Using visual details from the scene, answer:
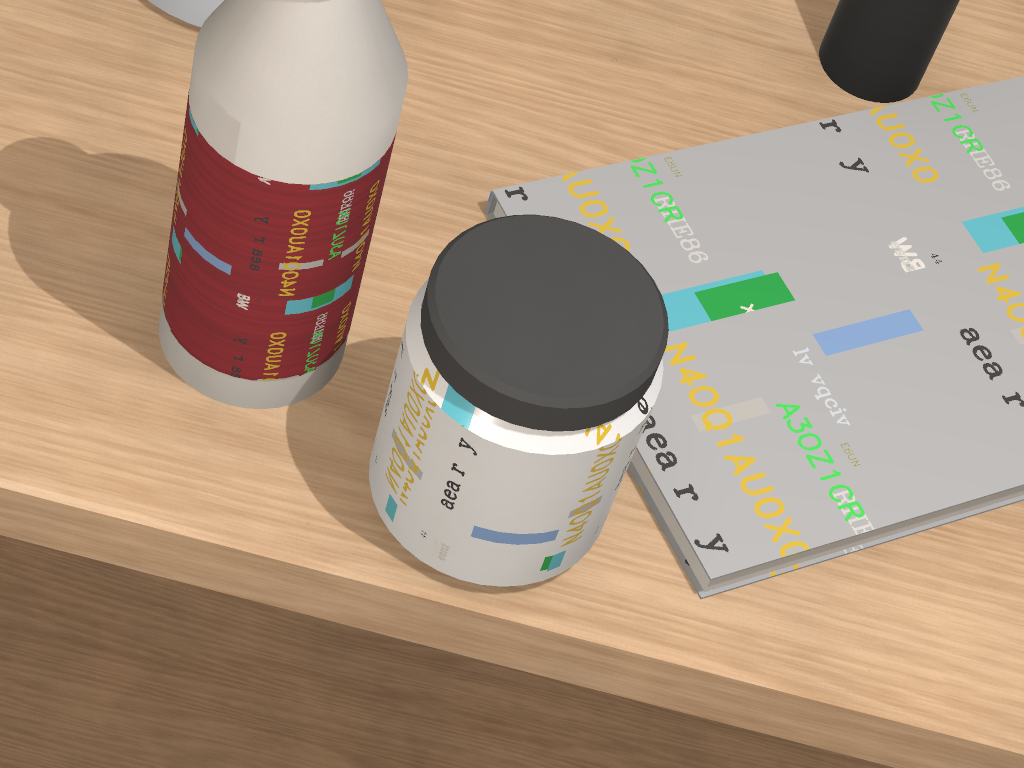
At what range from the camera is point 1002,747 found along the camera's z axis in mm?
714

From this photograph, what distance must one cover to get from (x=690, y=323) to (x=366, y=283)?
0.359ft

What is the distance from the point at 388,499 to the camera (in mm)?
701

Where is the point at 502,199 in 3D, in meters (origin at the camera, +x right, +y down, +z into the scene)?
(-0.003, -0.063, 0.791)

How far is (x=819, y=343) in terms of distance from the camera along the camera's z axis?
78.1 cm

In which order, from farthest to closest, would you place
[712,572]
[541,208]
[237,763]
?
[237,763] → [541,208] → [712,572]

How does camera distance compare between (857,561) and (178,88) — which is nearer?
(857,561)

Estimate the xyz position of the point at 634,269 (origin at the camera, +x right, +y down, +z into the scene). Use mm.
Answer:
(36, -33, 670)

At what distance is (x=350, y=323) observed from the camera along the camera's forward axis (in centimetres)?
73.4

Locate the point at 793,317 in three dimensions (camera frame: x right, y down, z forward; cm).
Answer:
(9.6, -2.3, 78.6)

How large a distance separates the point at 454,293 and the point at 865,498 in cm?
17.2

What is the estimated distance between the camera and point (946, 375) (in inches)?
30.86

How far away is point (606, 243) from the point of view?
0.67 metres

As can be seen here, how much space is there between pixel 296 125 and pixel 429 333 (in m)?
0.07

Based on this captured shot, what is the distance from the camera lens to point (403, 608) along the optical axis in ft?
2.33

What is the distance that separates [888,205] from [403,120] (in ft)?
0.58

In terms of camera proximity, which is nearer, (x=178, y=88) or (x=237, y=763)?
(x=178, y=88)

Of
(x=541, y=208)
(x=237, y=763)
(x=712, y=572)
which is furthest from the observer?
(x=237, y=763)

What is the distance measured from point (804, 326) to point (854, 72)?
13.3cm

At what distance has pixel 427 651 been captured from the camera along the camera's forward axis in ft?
4.67

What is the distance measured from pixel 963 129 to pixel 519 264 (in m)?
0.27

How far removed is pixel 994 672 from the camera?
729 millimetres

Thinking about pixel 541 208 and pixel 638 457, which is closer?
pixel 638 457
